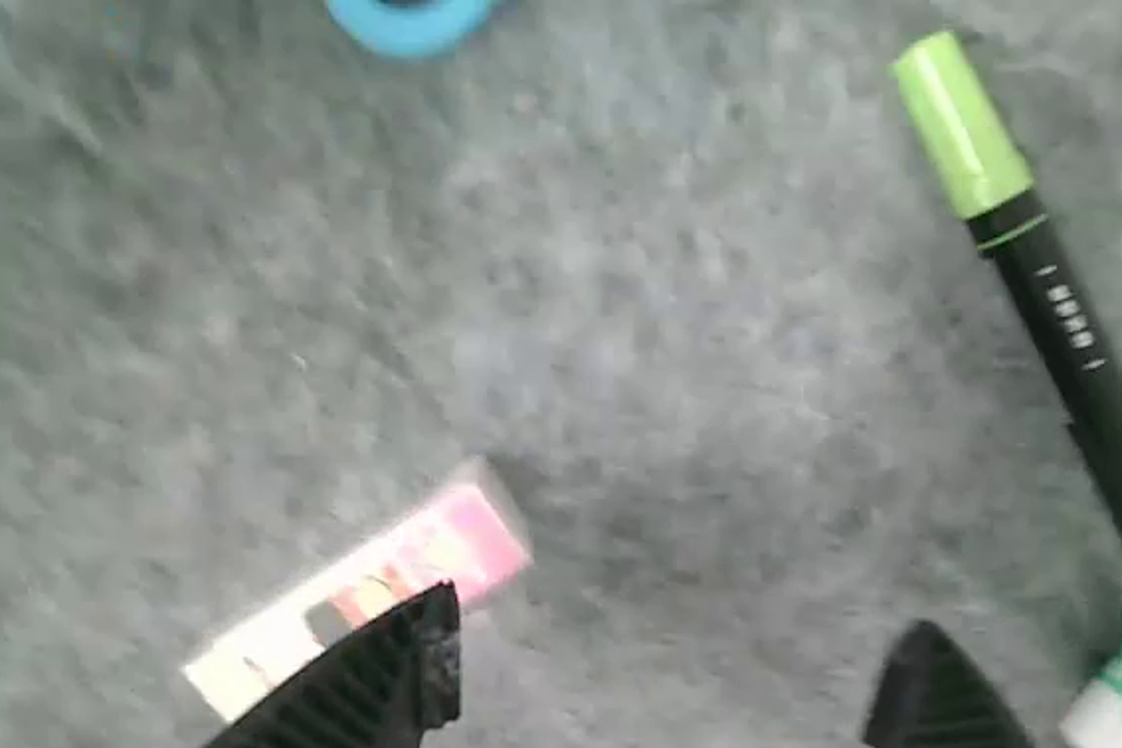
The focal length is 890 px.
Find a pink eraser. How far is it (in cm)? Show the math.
Location: (371, 590)
Opposite edges: (215, 712), (511, 503)
Size in the image = sqrt((511 - 215)^2 + (712 - 503)^2) = 362 px
True size: about 6.5 cm
Depth = focal length * true size / size in the image = 890 * 6.5 / 362 = 16.0 cm
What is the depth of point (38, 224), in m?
0.137
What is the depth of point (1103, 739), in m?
0.156
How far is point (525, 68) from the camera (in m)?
0.131
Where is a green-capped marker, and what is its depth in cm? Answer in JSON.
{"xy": [1031, 260], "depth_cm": 13.0}
